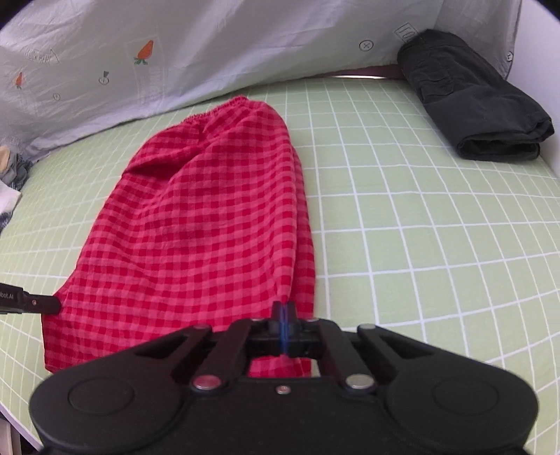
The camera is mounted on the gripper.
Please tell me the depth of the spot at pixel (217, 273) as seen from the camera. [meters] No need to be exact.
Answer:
0.20
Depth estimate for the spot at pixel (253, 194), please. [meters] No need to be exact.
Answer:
0.26
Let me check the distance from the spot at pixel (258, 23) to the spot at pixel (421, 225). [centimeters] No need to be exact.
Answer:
41
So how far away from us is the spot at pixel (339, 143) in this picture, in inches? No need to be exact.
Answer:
13
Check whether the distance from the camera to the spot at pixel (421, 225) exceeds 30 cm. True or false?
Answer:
false
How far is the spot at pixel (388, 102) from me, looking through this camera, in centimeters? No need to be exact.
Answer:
39
